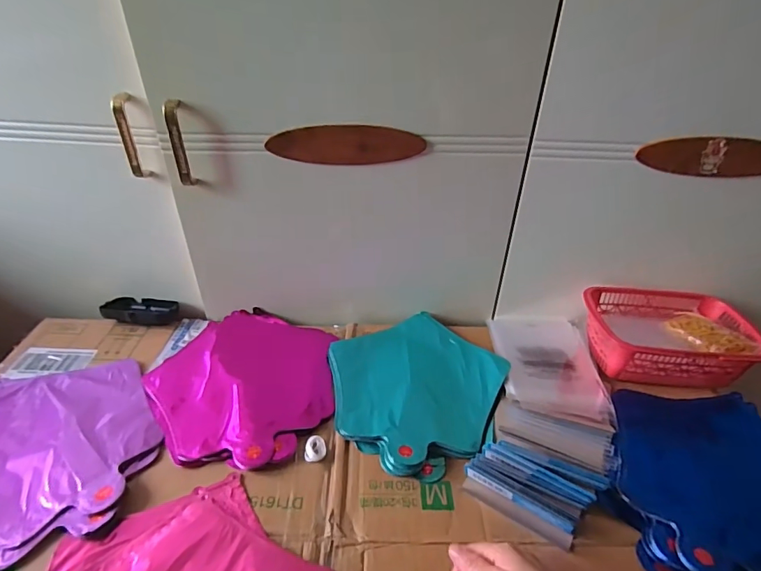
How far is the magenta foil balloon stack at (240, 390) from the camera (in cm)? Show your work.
Edges: (145, 390), (334, 390)
Real size ≈ 24.6 cm
Size in the image = 334 − 145 = 189 px
Focal length ≈ 450 px
Depth = focal length × real size / size in the image = 450 × 24.6 / 189 = 58.6 cm
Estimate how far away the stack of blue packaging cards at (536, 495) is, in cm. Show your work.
Edges: (466, 463), (576, 529)
Real size ≈ 13.5 cm
Size in the image = √((576 − 466)² + (529 − 463)²) = 128 px
Depth = focal length × real size / size in the image = 450 × 13.5 / 128 = 47.5 cm
